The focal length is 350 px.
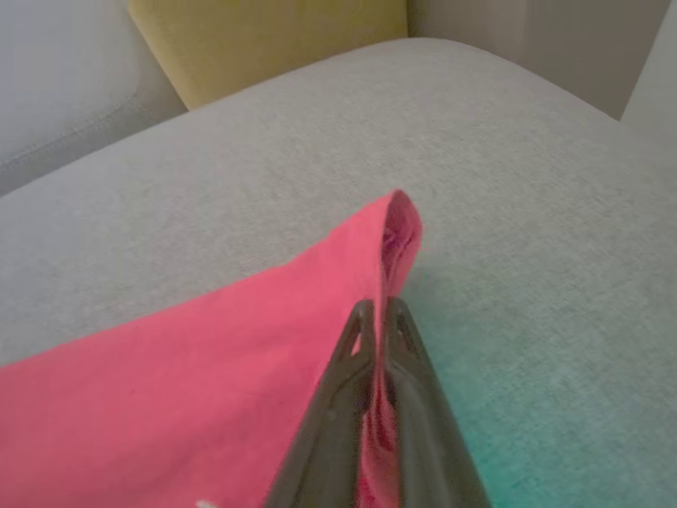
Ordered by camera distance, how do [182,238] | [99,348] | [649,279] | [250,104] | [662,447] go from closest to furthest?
[662,447] < [649,279] < [99,348] < [182,238] < [250,104]

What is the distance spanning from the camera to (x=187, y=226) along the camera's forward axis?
220mm

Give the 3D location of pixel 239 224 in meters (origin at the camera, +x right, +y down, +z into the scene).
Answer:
(-0.057, -0.017, 0.212)

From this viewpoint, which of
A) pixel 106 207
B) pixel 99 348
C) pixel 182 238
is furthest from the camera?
pixel 106 207

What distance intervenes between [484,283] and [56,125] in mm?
540

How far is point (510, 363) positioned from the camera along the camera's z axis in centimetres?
13.2

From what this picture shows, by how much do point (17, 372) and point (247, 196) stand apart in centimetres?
14.7

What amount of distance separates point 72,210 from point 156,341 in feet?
0.529

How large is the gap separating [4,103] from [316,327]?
586 mm

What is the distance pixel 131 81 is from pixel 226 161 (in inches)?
13.49

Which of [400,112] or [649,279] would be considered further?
[400,112]

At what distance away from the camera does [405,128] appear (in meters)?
0.251

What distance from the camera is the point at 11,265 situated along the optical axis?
236mm

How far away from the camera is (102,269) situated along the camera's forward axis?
0.690 ft

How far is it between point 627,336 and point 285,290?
14.8 cm

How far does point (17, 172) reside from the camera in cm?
44.7

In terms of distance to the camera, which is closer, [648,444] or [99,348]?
[648,444]

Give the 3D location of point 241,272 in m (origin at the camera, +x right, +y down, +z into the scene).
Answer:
(-0.050, 0.010, 0.187)

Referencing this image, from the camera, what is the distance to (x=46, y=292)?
0.687ft

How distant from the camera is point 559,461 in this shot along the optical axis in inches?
4.32

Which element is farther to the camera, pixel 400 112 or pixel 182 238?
pixel 400 112

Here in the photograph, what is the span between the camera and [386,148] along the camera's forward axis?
0.777 ft

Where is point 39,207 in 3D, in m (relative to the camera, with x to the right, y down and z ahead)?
(-0.226, -0.034, 0.282)
